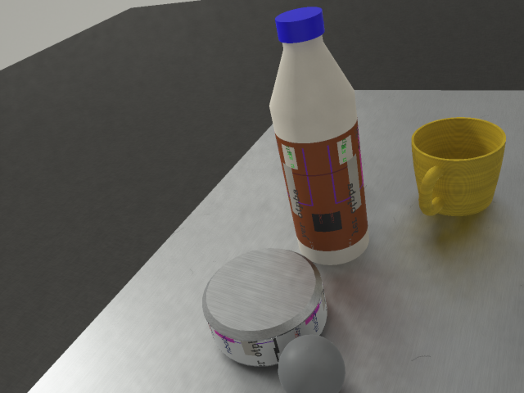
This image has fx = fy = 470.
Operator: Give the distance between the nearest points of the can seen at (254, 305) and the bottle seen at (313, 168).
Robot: 2.2 cm
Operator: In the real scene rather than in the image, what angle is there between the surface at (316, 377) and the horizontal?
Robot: 50°
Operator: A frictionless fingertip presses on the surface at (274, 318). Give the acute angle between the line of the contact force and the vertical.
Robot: 0°
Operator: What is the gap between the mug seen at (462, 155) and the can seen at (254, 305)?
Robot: 10.0 cm
